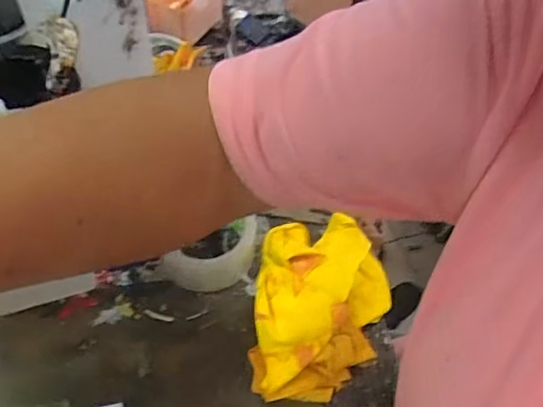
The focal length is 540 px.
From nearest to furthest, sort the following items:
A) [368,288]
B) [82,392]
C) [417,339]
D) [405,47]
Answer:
[405,47] → [417,339] → [82,392] → [368,288]

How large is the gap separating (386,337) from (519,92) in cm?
32.5

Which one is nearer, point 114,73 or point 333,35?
point 333,35

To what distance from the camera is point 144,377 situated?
47.7 centimetres

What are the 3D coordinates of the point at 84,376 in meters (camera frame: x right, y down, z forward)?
(-0.169, 0.156, 0.470)

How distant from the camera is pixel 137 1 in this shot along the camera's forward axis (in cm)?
51.2

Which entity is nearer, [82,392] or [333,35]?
[333,35]

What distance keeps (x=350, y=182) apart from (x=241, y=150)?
0.06m

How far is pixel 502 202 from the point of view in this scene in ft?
0.85

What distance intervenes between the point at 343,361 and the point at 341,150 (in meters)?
0.26

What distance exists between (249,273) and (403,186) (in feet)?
0.95

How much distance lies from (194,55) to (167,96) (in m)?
0.45

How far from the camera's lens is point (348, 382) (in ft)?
1.58

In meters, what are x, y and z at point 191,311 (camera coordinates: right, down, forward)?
(-0.078, 0.106, 0.512)

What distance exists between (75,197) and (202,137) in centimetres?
7.1

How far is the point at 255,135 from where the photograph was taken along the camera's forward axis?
27.5 cm

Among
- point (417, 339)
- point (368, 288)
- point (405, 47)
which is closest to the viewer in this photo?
point (405, 47)

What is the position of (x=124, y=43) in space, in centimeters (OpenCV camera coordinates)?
(-14.1, -15.1, 52.7)

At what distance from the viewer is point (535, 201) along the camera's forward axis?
246mm

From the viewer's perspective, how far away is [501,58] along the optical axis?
234mm

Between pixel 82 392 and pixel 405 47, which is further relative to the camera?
pixel 82 392

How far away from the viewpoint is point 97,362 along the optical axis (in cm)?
47.9

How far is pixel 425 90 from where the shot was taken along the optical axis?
26.3cm
